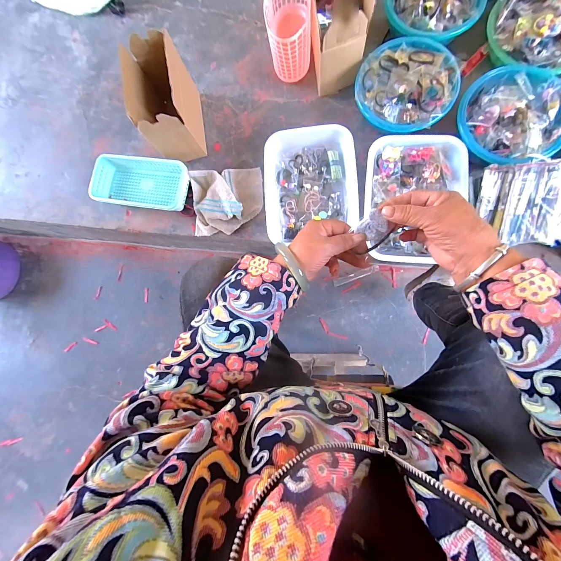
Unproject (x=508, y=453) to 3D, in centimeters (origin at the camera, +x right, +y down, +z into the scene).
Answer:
(25.7, 19.6, 29.4)

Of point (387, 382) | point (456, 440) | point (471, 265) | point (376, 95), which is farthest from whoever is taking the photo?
point (376, 95)

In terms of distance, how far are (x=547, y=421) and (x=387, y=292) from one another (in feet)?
1.981

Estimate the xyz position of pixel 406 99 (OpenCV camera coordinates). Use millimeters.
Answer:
(284, -408, 585)

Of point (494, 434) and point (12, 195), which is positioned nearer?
point (494, 434)

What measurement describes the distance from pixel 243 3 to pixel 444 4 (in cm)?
53.8

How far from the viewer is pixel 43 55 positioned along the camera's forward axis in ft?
2.694

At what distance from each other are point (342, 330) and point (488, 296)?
581 mm

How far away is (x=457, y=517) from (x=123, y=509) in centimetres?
18.3

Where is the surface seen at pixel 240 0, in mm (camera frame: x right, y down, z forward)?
(-117, -814, 756)

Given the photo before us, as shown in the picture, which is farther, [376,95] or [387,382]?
[376,95]

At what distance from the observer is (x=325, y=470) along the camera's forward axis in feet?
0.489

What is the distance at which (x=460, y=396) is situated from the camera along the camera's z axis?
0.336m

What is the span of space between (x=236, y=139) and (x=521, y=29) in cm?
69.1

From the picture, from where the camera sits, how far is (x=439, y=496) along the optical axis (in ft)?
0.474

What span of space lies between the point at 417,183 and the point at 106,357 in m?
1.101

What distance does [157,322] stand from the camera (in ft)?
2.971

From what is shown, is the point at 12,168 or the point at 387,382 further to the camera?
the point at 12,168

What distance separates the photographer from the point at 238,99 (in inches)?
29.09

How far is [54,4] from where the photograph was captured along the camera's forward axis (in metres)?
0.820

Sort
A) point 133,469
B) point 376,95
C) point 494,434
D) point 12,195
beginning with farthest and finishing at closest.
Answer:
1. point 12,195
2. point 376,95
3. point 494,434
4. point 133,469

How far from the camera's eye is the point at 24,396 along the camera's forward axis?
0.929 metres

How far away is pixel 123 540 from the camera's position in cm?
14.0
